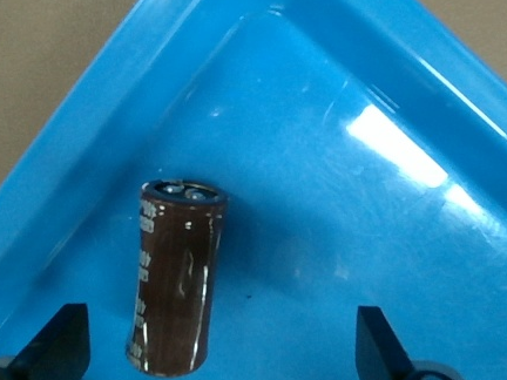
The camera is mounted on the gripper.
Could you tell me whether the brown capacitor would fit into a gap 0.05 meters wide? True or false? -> true
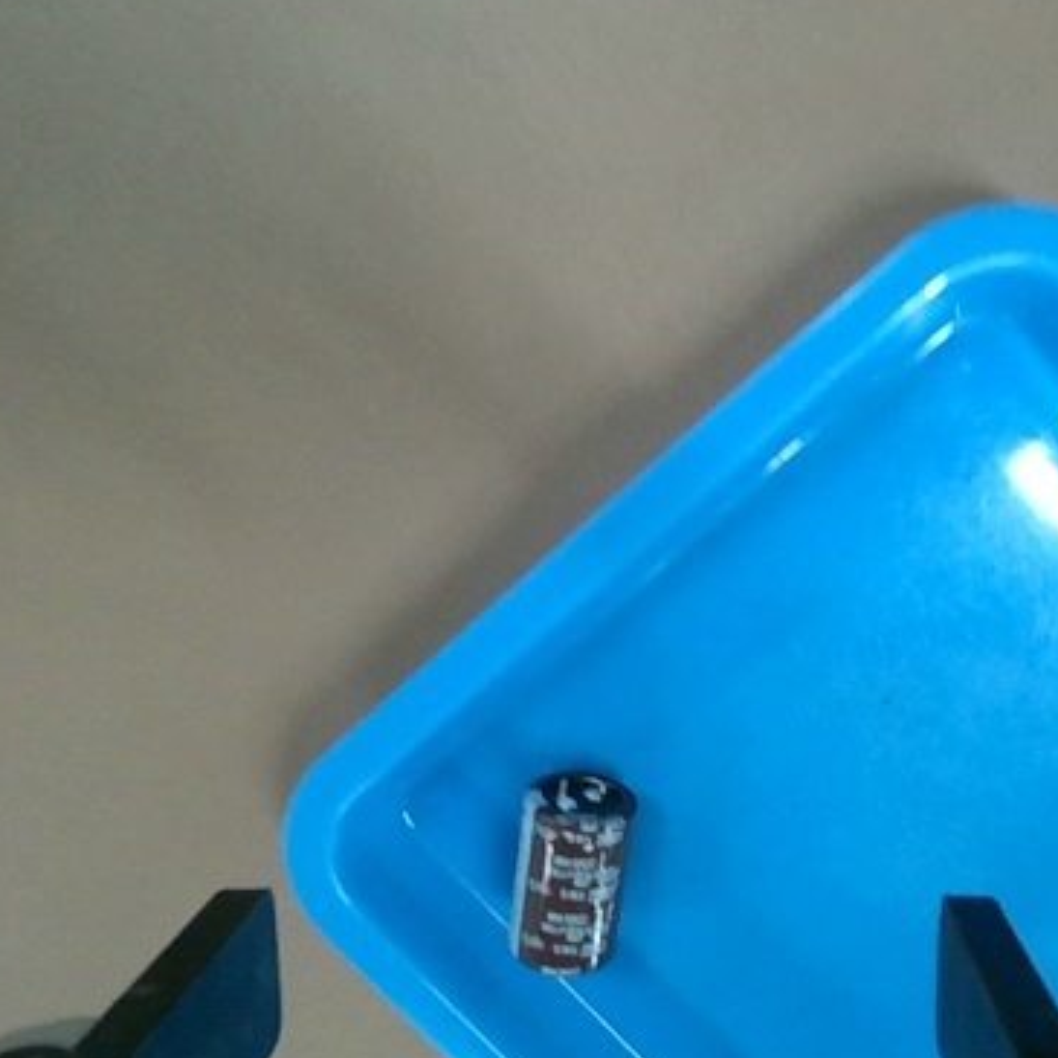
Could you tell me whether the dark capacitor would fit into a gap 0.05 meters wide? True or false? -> true
